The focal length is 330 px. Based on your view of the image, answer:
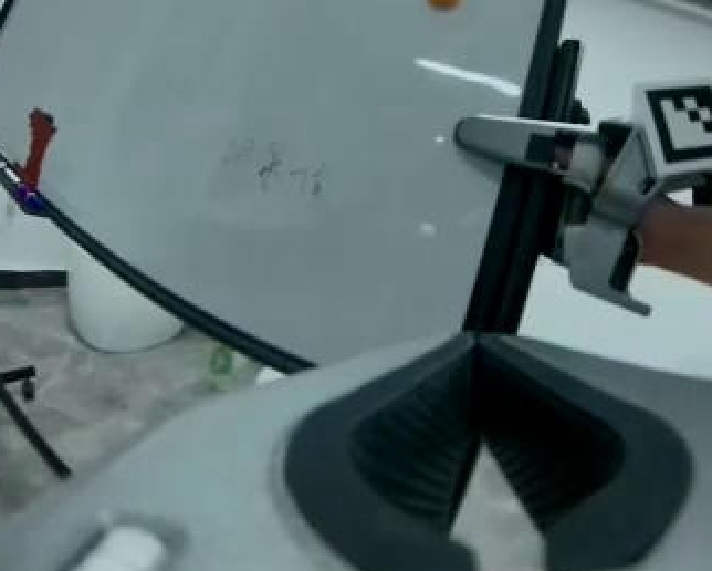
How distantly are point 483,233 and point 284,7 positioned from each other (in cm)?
26.3

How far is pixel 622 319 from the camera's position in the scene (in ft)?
3.954

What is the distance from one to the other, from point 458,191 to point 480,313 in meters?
0.089

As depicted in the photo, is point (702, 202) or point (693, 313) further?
point (693, 313)

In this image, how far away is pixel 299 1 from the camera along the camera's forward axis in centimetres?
22.9

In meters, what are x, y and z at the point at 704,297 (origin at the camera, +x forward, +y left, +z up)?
(1.037, -1.524, -0.197)

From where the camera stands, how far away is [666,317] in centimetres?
112.5

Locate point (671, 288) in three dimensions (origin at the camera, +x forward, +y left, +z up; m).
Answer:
(1.098, -1.357, -0.126)

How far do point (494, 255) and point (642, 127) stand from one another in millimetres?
130

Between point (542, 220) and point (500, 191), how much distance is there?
1.46 inches

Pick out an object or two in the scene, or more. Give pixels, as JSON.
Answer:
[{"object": "board", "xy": [228, 32]}]

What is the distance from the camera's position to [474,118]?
199mm

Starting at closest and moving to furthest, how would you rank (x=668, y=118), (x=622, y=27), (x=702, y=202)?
(x=668, y=118), (x=702, y=202), (x=622, y=27)

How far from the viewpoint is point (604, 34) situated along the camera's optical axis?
3.197 feet

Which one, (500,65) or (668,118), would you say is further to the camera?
(500,65)

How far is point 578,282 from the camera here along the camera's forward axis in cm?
18.6

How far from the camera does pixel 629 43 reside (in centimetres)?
93.5

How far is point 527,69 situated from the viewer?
0.184m
